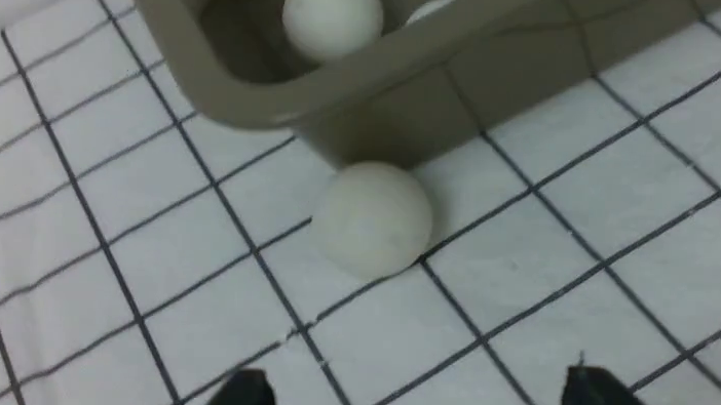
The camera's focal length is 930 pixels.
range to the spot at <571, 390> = 10.7 cm
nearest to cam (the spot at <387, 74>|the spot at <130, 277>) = the spot at <387, 74>
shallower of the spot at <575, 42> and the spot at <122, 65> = the spot at <575, 42>
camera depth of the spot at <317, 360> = 30.4 cm
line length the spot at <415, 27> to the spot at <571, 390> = 17.1 cm
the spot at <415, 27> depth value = 26.2 cm
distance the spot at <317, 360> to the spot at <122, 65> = 18.9 cm
